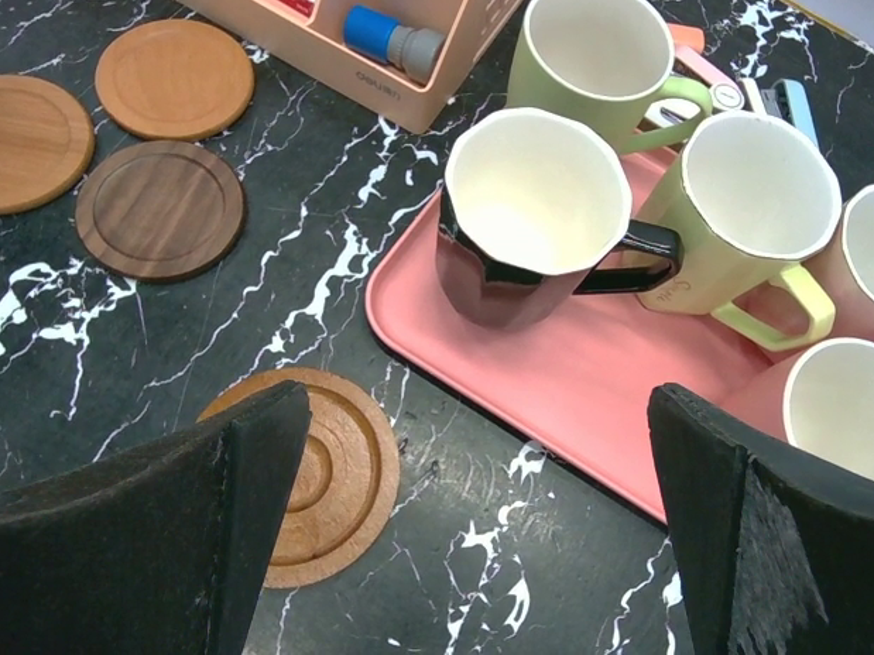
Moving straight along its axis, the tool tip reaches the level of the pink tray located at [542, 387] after 11.6 cm.
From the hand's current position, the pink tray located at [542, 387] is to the right.
